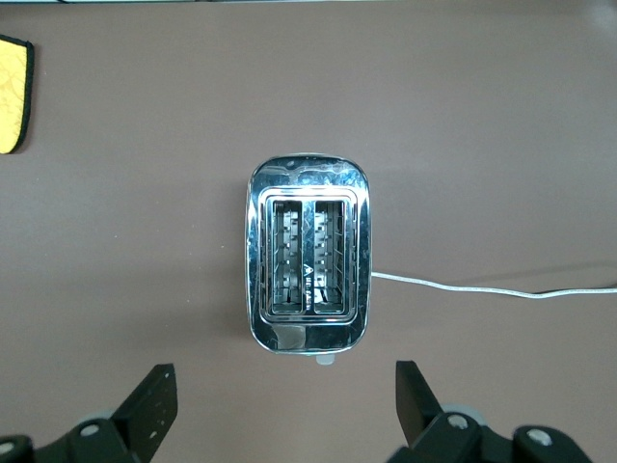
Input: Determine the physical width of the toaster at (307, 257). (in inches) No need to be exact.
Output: 6
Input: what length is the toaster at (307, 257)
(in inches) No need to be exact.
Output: 10
